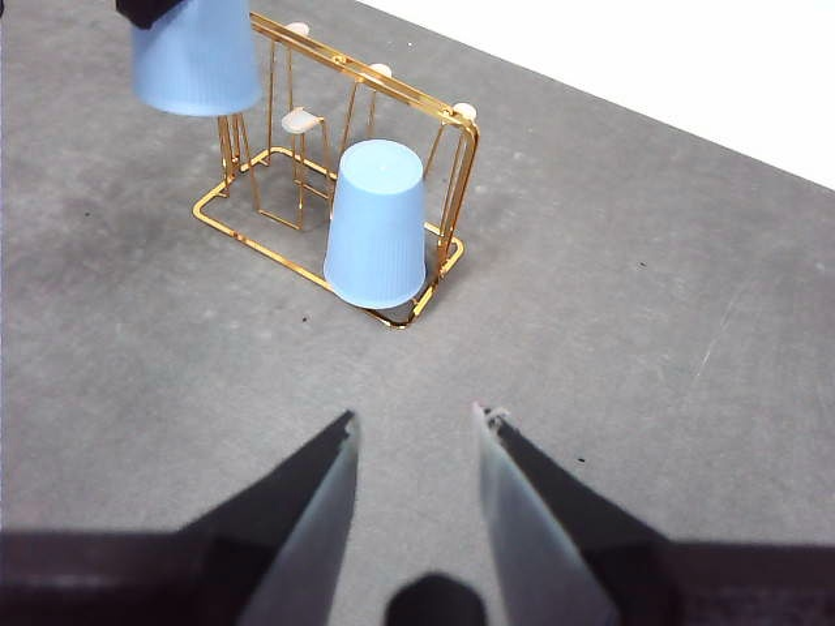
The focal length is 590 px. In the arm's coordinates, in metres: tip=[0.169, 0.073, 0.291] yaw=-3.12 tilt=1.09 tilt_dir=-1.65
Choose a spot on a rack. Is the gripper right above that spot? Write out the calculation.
Rack: at (461, 185)
Spot straight below the gripper: below the image
Offset right in the image ≈ 0.054 m
Offset up in the image ≈ 0.288 m
Image right, in the arm's axes = (cos(yaw), sin(yaw)) = (cos(-3.12), sin(-3.12)) = (-1.000, -0.022)
Image up, in the arm's axes = (-sin(yaw), cos(yaw)) = (0.022, -1.000)
Move = offset right * image right + offset up * image up = 0.054 * (-1.000, -0.022) + 0.288 * (0.022, -1.000) = (-0.048, -0.289) m
Target = tip + move = (0.169, 0.073) + (-0.048, -0.289) = (0.121, -0.216) m
Distance to move = sqrt((-0.048)^2 + (-0.289)^2) = 0.293 m
Lined up (within 0.02 m)? 0.293 >= 0.02, so no
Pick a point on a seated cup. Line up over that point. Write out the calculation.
Seated cup: at (376, 226)
Spot straight below the gripper: below the image
Offset right in the image ≈ -0.005 m
Offset up in the image ≈ 0.232 m
Image right, in the arm's axes = (cos(yaw), sin(yaw)) = (cos(-3.12), sin(-3.12)) = (-1.000, -0.022)
Image up, in the arm's axes = (-sin(yaw), cos(yaw)) = (0.022, -1.000)
Move = offset right * image right + offset up * image up = -0.005 * (-1.000, -0.022) + 0.232 * (0.022, -1.000) = (0.010, -0.232) m
Target = tip + move = (0.169, 0.073) + (0.010, -0.232) = (0.179, -0.159) m
Distance to move = sqrt(0.010^2 + (-0.232)^2) = 0.232 m
Lined up before moving (within 0.02 m)? 0.232 >= 0.02, so no
